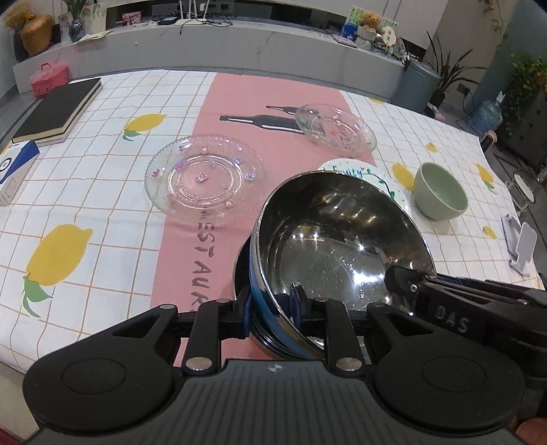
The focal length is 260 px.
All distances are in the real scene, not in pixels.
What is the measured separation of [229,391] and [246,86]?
1.723 feet

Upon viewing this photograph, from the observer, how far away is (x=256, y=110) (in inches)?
16.03

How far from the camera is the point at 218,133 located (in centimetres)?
35.4

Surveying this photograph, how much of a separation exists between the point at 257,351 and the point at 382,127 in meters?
0.471

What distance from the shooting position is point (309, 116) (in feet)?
1.354

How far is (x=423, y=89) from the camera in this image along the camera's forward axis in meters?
1.281

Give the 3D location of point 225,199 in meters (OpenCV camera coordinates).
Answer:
(-0.056, -0.032, 0.287)

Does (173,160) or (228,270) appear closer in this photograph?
(228,270)

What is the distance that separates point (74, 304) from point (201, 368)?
0.724ft

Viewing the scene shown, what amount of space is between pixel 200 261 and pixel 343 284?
0.452ft

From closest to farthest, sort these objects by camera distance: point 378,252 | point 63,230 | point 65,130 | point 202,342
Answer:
1. point 202,342
2. point 378,252
3. point 63,230
4. point 65,130

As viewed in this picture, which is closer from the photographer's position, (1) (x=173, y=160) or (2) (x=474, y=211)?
(1) (x=173, y=160)

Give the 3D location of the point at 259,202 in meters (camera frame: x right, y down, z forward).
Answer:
(-0.017, -0.030, 0.294)

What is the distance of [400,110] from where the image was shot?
548mm

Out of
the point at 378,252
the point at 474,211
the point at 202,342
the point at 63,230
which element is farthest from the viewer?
the point at 474,211

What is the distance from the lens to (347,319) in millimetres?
85

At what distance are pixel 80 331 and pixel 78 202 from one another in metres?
0.161

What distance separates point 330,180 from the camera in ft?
0.561

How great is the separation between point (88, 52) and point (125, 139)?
5.464ft

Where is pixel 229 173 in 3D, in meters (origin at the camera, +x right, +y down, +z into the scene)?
(-0.056, -0.068, 0.311)

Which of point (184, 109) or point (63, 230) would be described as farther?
point (184, 109)

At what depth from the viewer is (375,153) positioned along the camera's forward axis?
1.313 feet

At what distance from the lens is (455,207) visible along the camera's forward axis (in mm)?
319
